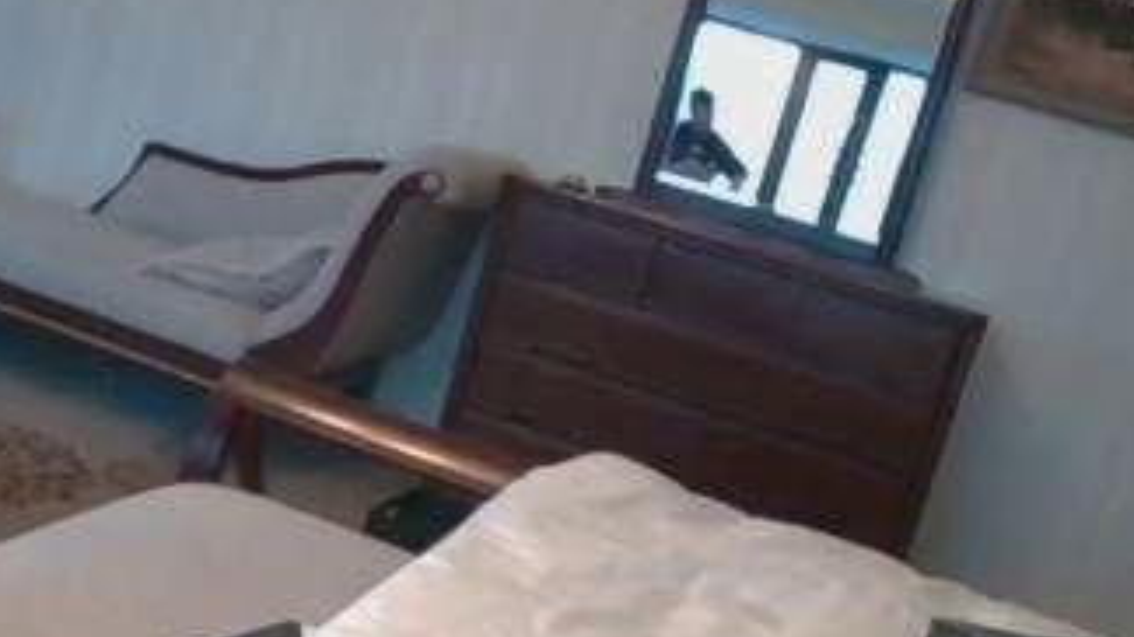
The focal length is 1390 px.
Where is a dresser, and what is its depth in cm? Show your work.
Location: (785, 376)
Opposite edges: (479, 298), (948, 425)
Size in pixels = √((948 - 479)² + (425 - 298)²) = 486 px
Actual size ≈ 148.9 cm
Depth = focal length × actual size / size in pixels = 1390 × 148.9 / 486 = 425.9 cm
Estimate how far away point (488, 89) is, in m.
4.924
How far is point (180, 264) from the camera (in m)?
4.430
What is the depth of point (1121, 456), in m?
4.662
